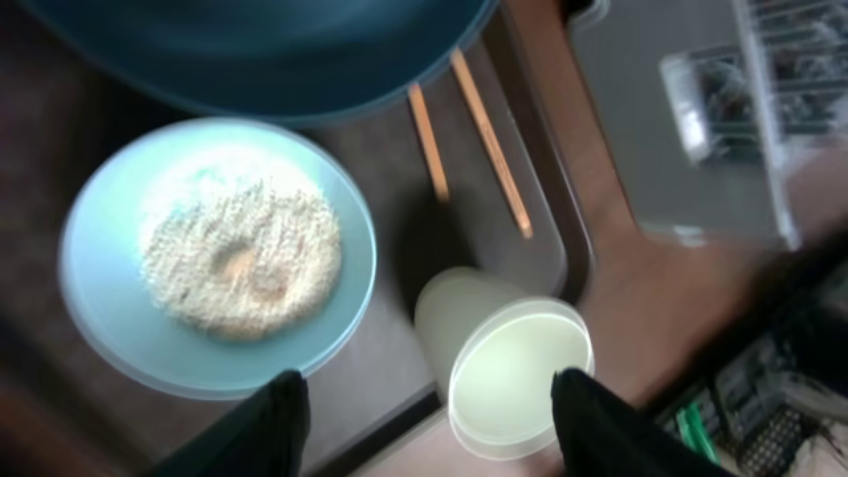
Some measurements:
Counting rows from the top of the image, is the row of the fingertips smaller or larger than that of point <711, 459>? smaller
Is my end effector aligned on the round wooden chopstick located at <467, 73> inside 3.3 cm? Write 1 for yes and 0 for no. 0
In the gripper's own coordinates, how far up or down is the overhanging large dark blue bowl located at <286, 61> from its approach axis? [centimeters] up: 5.8 cm
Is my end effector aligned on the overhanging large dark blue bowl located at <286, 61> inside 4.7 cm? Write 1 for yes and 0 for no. 0
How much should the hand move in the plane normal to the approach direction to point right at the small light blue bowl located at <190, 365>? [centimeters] left: 10.6 cm / down: 6.4 cm
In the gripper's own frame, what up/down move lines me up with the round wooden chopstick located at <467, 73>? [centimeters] up: 5.0 cm
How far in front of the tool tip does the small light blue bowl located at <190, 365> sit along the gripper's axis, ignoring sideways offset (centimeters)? 7.7 cm
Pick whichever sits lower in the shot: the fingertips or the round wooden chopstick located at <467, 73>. the fingertips
